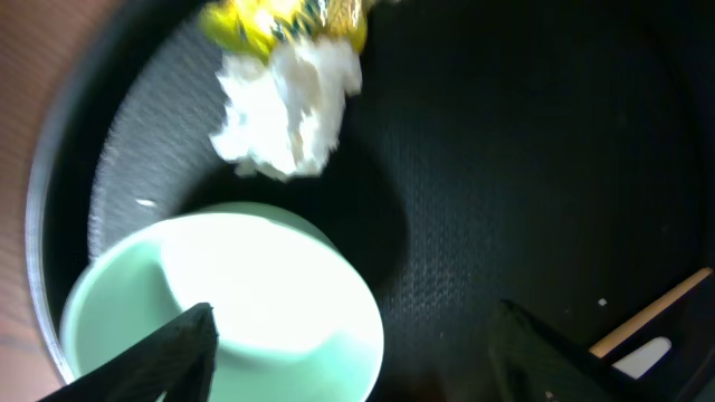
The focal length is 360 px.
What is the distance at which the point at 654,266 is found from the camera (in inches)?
8.29

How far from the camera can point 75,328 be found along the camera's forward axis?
0.134 metres

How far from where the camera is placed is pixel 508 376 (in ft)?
0.309

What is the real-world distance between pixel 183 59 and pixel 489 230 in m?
0.164

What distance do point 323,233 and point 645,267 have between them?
189mm

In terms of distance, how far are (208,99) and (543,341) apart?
0.477 feet

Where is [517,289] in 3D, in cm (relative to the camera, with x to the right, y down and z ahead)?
(9.3, 5.1, 20.5)

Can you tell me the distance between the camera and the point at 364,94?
161mm

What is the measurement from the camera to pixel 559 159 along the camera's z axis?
18.3cm

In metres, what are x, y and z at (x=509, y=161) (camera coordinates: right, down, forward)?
(0.078, -0.019, 0.180)

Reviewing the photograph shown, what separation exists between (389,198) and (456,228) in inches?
1.59

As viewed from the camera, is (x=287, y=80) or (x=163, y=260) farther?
(x=163, y=260)

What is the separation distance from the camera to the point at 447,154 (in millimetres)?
175

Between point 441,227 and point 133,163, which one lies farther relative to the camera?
point 441,227

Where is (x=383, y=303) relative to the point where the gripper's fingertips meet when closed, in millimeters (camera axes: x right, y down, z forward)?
(16, 22, 103)

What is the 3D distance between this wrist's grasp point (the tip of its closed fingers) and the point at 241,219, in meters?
0.062

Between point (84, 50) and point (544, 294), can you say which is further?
point (544, 294)

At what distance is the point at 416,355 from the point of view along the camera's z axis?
21.1 cm

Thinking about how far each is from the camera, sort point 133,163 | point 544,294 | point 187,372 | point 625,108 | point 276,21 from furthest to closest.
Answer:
1. point 544,294
2. point 625,108
3. point 133,163
4. point 276,21
5. point 187,372

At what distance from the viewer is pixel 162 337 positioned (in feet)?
0.259

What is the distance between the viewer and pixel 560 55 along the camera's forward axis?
167 mm

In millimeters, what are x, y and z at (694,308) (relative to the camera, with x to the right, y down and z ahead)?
(203, 65, 214)

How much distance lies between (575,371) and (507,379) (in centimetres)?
3.0

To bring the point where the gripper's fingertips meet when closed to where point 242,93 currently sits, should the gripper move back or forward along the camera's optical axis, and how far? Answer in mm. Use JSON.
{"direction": "forward", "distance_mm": 36}

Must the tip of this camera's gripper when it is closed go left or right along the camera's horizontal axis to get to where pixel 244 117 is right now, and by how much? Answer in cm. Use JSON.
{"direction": "left", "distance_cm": 4.0}

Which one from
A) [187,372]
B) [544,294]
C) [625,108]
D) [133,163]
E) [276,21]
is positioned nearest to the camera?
[187,372]
